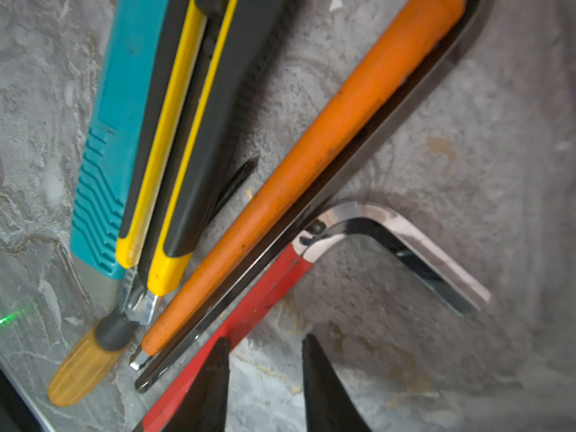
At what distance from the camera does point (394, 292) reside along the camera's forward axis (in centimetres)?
8.8

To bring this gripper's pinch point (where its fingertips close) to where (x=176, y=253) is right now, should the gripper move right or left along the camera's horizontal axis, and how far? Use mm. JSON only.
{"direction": "left", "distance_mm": 29}

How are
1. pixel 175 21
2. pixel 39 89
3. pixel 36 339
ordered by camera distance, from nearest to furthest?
pixel 175 21 → pixel 39 89 → pixel 36 339

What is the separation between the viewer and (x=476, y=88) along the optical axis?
72 millimetres

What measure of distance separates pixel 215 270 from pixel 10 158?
14.7cm

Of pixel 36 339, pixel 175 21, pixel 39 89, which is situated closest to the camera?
pixel 175 21

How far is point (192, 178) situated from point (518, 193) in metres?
0.10

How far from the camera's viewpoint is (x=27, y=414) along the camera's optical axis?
16.3cm

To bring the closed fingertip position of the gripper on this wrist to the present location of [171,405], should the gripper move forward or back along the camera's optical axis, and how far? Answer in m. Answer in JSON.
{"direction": "forward", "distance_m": 0.021}

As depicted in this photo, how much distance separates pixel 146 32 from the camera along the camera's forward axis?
0.08 m

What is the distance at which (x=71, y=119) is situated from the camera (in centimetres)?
10.7

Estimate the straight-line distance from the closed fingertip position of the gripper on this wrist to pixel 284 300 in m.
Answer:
0.02

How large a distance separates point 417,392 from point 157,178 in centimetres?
11.8

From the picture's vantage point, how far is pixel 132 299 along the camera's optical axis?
0.319 ft

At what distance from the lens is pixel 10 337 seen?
0.516ft

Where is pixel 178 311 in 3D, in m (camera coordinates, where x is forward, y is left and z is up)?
(0.098, 0.047, -0.038)

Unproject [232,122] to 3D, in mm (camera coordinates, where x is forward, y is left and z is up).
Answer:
(72, 18, 27)

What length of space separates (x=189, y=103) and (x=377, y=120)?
59mm

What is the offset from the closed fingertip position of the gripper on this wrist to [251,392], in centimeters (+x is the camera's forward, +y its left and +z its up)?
(1.7, 0.6, -2.7)

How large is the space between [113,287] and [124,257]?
1.00 inches

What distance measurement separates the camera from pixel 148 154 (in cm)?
8.1

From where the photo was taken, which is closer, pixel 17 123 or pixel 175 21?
pixel 175 21

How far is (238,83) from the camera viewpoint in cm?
6.8

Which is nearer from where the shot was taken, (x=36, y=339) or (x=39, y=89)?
(x=39, y=89)

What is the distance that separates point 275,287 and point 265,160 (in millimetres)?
45

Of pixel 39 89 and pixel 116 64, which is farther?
pixel 39 89

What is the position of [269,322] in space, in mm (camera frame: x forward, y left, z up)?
(102, 9, -42)
